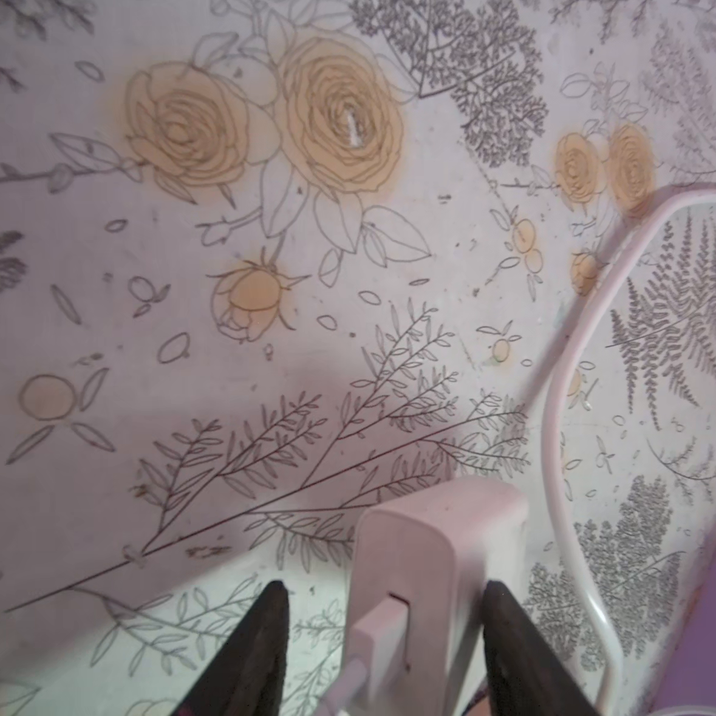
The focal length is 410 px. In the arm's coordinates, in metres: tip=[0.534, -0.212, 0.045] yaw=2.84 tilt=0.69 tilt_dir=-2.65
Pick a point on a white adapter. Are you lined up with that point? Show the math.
White adapter: at (443, 540)
Spot straight below the gripper: (386, 603)
Gap right in the picture ~ 0.003 m
Gap up in the picture ~ 0.019 m
Picture right, in the arm's axes = (cos(yaw), sin(yaw)) = (cos(2.84), sin(2.84)) = (-0.955, 0.297)
Picture up, in the arm's axes = (-sin(yaw), cos(yaw)) = (-0.297, -0.955)
Move = gap right * picture right + gap up * picture up = 0.003 * (-0.955, 0.297) + 0.019 * (-0.297, -0.955) = (-0.009, -0.017) m
Goal = tip + move = (0.534, -0.212) + (-0.009, -0.017) = (0.525, -0.229) m
Length of the move = sqrt((-0.009)**2 + (-0.017)**2) = 0.019 m
Lined up (within 0.02 m)? 0.019 < 0.02, so yes
